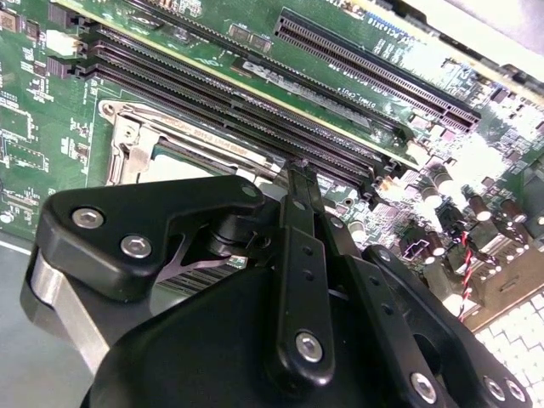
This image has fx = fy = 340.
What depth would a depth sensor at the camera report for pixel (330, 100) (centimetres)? 13.7 centimeters
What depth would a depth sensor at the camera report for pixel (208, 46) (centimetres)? 12.5 centimeters
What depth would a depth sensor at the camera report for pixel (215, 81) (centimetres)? 14.2 centimeters
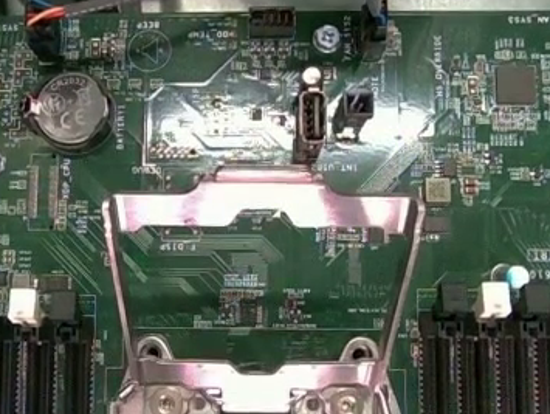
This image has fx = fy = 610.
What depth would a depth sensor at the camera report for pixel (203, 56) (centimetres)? 17.7 centimeters
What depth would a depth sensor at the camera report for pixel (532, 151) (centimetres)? 17.6 centimeters
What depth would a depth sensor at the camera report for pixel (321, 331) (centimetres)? 16.4 centimeters
